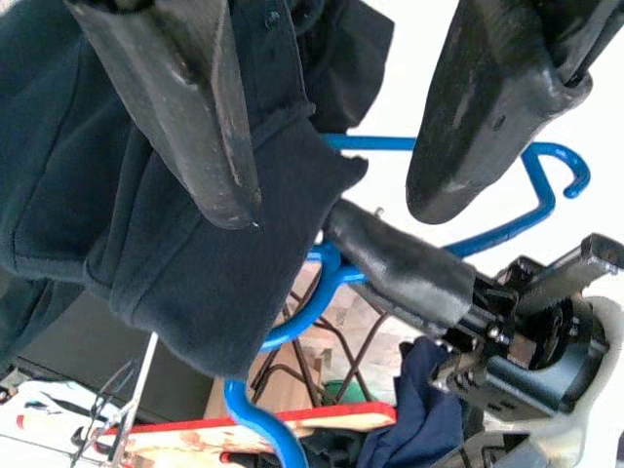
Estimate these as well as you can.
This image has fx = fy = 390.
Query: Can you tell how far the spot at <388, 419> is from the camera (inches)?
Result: approx. 29.1 in
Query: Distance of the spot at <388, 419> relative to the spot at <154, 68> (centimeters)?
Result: approx. 79.5 cm
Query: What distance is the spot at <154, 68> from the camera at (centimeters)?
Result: approx. 5.5 cm
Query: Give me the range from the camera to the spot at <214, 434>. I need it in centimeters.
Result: approx. 84.3 cm
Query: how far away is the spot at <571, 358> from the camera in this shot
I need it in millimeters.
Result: approx. 140 mm
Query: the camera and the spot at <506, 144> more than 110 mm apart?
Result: nope
